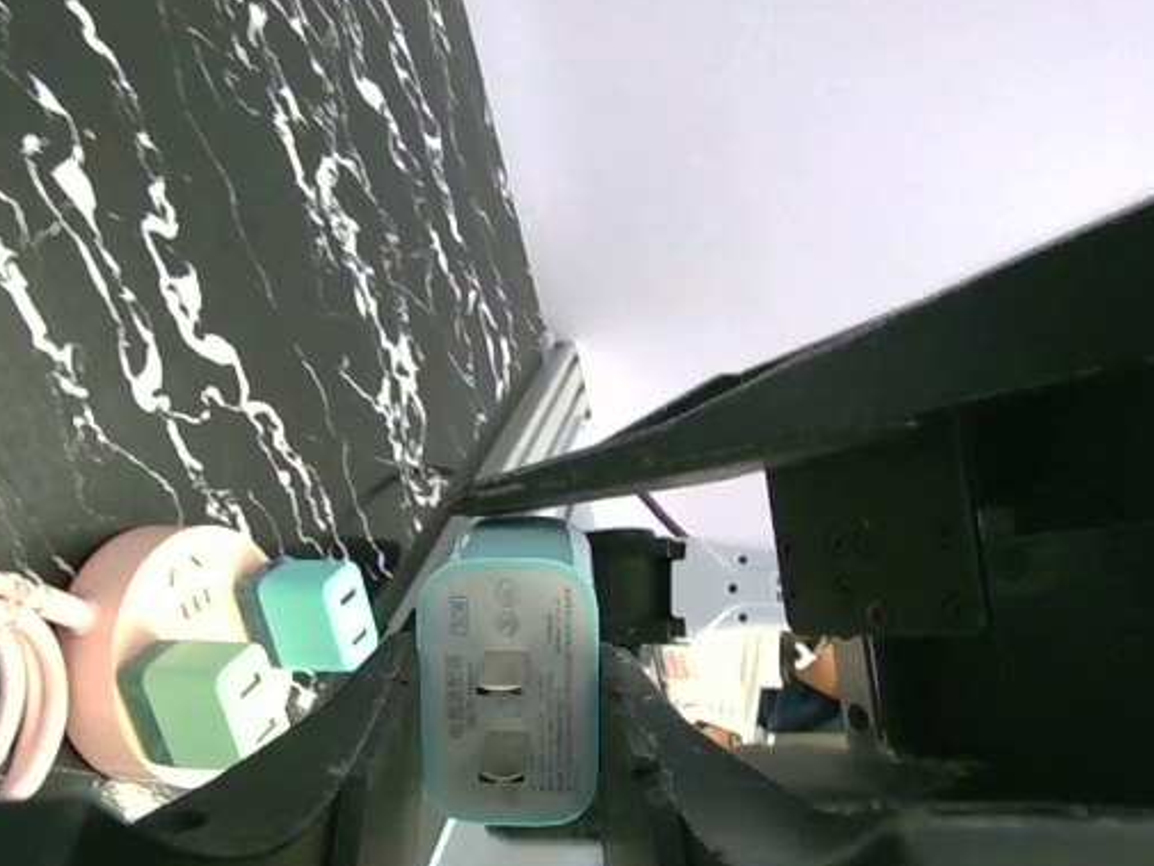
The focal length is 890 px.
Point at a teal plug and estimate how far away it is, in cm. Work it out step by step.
Position in the image: (309, 613)
Edges: (245, 615), (373, 615)
Apparent size = 373 - 245 = 128 px
Physical size ≈ 5.0 cm
Distance = focal length * physical size / apparent size = 890 * 5.0 / 128 = 34.8 cm
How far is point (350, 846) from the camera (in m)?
0.07
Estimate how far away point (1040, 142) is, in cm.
62.9
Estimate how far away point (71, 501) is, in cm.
31.8
